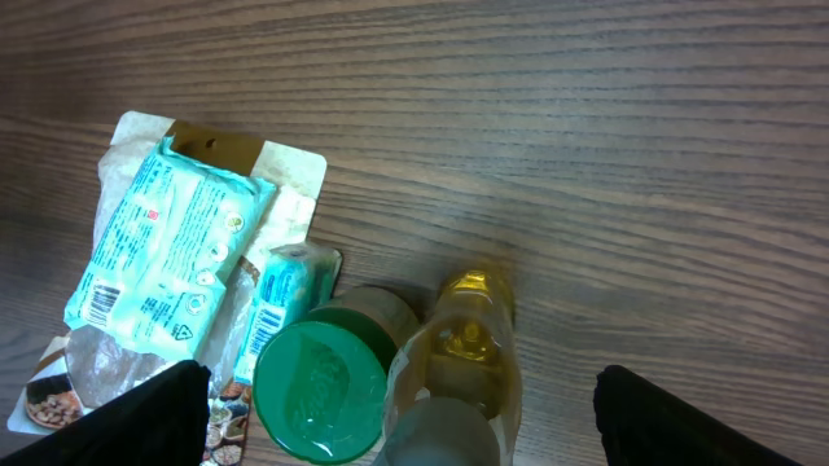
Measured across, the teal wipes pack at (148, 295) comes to 7.3 cm.
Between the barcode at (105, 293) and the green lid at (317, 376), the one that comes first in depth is the green lid.
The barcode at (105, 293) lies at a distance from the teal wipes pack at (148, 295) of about 2.2 cm.
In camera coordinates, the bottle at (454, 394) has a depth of 11.1 cm.
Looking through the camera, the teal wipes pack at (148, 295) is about 24.3 cm away.
